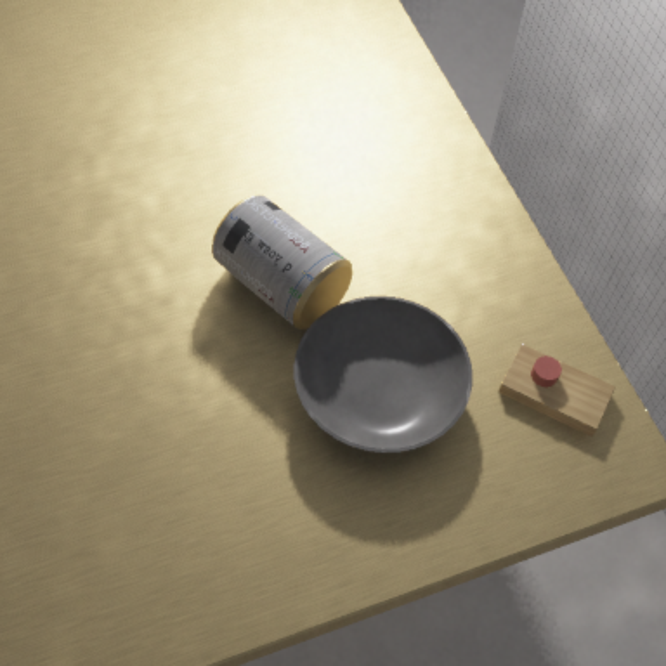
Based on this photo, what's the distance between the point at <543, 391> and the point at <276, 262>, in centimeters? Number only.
25

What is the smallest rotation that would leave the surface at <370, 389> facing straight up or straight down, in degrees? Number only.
0

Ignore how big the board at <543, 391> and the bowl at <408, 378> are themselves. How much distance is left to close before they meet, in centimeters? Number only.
3

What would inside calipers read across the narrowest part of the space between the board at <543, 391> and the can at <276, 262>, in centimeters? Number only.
16

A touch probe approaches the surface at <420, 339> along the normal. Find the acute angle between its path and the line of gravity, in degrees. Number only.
38

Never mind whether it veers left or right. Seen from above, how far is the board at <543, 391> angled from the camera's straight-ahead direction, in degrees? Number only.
63

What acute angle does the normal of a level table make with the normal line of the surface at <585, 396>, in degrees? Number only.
0

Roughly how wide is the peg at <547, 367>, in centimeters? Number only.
2

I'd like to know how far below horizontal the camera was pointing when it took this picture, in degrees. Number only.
58

